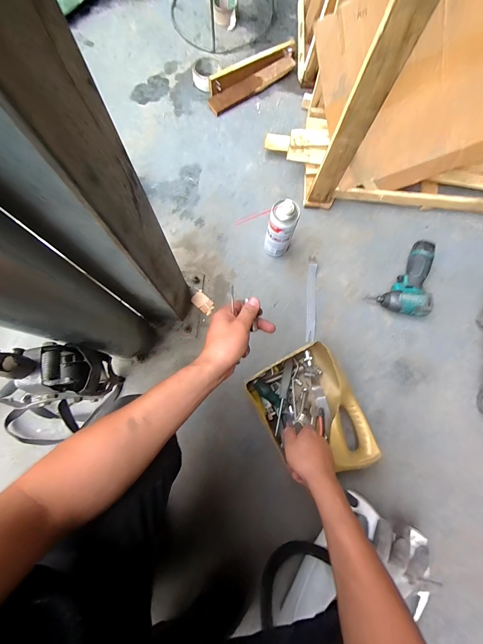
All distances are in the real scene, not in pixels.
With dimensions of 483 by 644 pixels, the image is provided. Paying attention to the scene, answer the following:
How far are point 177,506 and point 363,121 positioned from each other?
0.896 metres

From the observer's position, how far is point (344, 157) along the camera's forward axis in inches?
24.75

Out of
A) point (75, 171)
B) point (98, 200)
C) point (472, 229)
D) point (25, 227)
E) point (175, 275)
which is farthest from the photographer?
point (472, 229)

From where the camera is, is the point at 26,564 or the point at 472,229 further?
the point at 472,229

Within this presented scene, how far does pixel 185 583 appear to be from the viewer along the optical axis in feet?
1.850

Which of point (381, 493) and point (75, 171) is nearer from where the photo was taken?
point (75, 171)

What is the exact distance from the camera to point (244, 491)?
633mm

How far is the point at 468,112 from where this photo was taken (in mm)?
659

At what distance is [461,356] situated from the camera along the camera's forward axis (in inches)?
27.20

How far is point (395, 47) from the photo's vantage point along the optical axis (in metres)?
0.429

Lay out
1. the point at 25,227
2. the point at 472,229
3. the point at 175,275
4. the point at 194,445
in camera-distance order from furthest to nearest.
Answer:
the point at 472,229, the point at 194,445, the point at 175,275, the point at 25,227

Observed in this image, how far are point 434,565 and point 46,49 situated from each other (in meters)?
0.996

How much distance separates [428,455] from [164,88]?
4.251 feet

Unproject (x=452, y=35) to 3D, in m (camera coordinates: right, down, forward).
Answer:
(0.445, -0.604, 0.580)

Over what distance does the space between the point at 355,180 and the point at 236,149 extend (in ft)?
1.188

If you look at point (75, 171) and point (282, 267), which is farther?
point (282, 267)

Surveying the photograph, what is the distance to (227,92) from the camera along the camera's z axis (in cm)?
84.8

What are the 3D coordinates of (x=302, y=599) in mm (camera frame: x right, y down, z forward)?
(116, 529, 524)

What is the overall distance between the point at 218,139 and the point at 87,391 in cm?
80.3

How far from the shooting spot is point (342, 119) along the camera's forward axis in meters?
0.550

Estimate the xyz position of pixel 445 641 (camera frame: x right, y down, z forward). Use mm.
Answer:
(431, 674, 579)

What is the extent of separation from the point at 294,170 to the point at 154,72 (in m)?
0.572

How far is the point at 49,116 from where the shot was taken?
19.2 cm
